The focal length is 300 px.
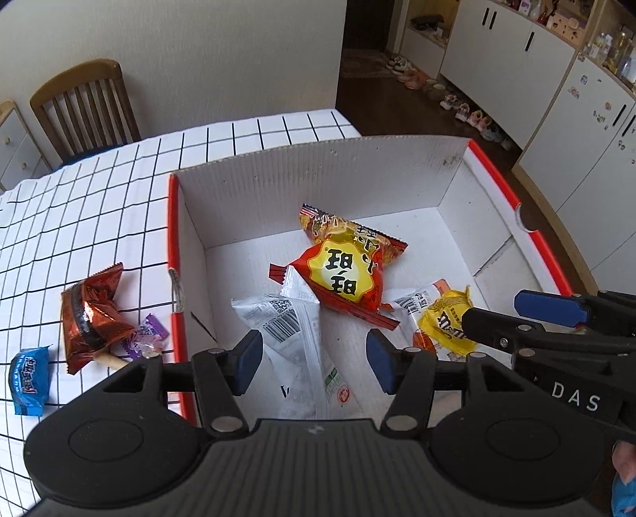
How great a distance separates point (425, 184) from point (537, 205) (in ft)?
5.508

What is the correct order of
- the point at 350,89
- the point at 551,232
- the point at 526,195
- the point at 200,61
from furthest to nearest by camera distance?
the point at 350,89 > the point at 526,195 > the point at 551,232 > the point at 200,61

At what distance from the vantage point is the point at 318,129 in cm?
39.7

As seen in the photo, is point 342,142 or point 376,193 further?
point 376,193

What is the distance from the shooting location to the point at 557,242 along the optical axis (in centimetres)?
128.1

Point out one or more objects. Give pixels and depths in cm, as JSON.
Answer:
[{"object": "box", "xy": [172, 247], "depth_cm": 17.0}, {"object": "brown packet", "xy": [94, 314], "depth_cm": 19.5}]

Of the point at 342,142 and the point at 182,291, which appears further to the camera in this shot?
the point at 342,142

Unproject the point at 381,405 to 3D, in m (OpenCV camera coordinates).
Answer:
(0.056, 0.117, 0.224)

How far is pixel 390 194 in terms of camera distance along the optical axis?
295 millimetres

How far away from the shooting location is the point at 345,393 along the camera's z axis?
0.696 feet

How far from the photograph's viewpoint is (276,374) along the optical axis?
0.224m

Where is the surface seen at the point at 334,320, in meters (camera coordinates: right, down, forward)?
(0.017, 0.048, 0.259)

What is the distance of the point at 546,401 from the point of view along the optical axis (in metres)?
0.053

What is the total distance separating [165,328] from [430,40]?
2.644 meters

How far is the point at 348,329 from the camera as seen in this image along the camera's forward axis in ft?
0.840

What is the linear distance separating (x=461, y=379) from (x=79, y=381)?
31.8 cm

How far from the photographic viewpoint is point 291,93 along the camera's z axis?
103.4 cm

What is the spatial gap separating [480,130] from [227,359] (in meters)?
2.206
